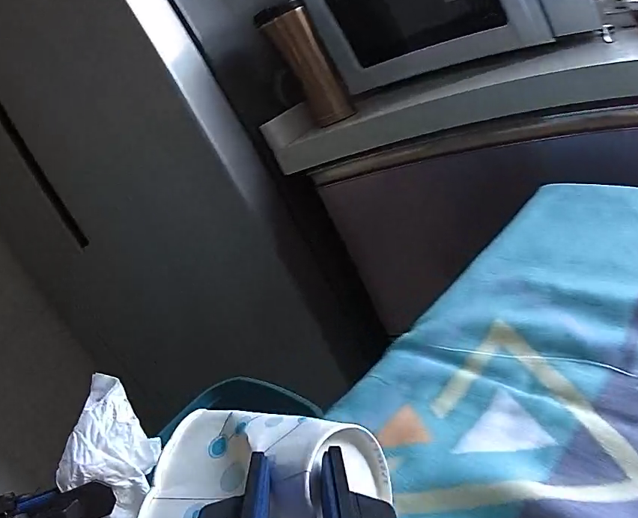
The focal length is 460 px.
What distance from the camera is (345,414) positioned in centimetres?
24.8

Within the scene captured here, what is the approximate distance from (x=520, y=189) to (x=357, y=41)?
383mm

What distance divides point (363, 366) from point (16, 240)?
0.994 metres

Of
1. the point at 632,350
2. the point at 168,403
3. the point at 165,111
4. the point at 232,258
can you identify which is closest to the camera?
the point at 632,350

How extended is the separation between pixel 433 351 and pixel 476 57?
21.31 inches

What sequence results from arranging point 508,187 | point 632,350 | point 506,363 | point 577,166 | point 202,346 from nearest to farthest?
point 632,350
point 506,363
point 577,166
point 508,187
point 202,346

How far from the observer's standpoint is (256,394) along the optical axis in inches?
16.06

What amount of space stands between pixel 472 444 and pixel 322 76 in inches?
22.52

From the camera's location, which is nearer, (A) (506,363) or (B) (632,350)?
(B) (632,350)

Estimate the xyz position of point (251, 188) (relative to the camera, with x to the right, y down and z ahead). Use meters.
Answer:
(-0.093, -0.102, 0.643)

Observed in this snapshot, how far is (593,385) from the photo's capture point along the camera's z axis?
0.614ft

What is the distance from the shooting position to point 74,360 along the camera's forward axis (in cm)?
124.9

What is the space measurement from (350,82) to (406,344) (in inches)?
23.82

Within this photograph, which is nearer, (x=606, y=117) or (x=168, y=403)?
(x=606, y=117)

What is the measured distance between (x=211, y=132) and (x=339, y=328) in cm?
37.1

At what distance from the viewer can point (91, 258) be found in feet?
3.038

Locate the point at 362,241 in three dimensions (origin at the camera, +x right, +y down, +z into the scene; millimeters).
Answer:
(66, -27, 696)

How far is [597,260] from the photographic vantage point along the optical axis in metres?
0.263

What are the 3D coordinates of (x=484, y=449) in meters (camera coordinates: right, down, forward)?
(0.077, 0.083, 0.186)

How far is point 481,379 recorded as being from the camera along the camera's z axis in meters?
0.226

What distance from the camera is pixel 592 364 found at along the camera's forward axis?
7.79 inches

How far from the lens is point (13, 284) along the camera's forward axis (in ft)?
3.726

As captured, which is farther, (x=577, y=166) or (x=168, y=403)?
(x=168, y=403)
